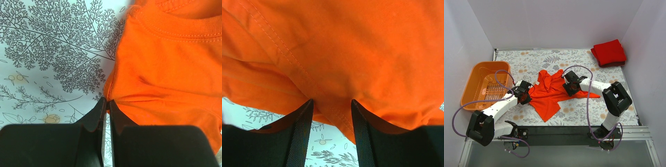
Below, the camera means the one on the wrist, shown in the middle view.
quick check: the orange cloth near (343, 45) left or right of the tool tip right
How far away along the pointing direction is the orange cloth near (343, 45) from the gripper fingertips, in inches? 0.8
